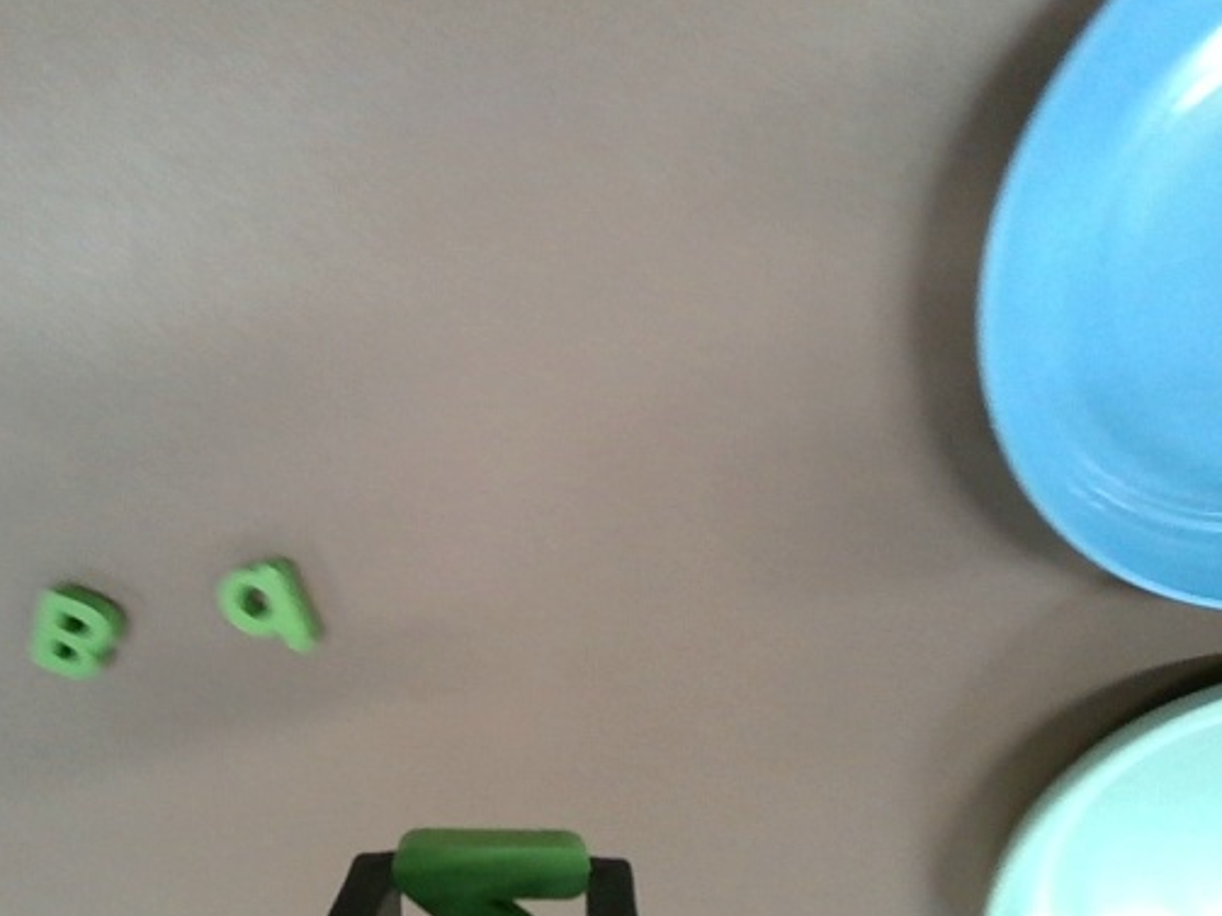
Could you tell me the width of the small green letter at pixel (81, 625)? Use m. 0.028 meters.
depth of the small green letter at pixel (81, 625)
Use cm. 32.4 centimeters.
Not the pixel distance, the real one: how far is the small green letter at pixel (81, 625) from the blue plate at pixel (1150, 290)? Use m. 0.347 meters.
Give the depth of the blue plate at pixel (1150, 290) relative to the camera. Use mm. 256 millimeters.
